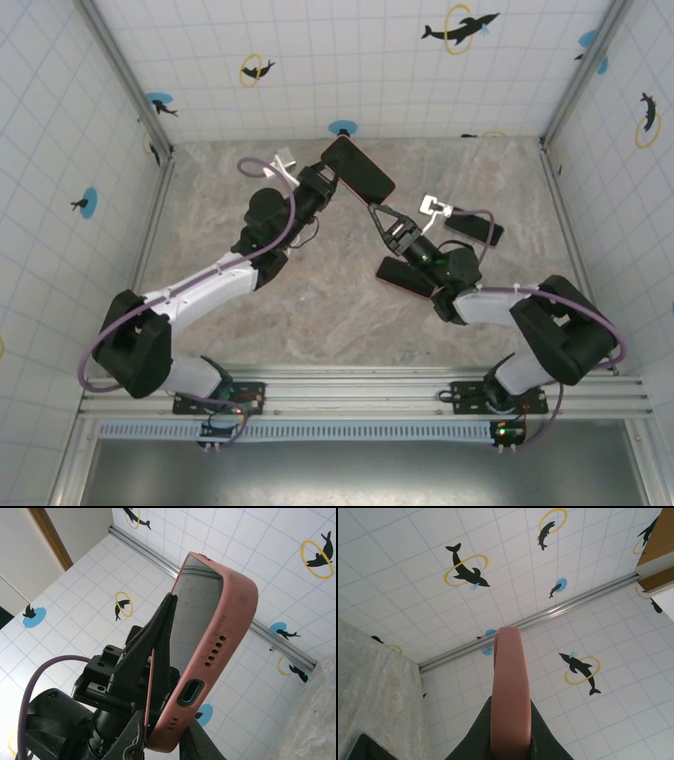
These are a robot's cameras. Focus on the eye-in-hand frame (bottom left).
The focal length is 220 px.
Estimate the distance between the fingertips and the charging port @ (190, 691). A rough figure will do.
~3 cm
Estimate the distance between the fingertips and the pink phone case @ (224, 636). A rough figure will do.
~5 cm
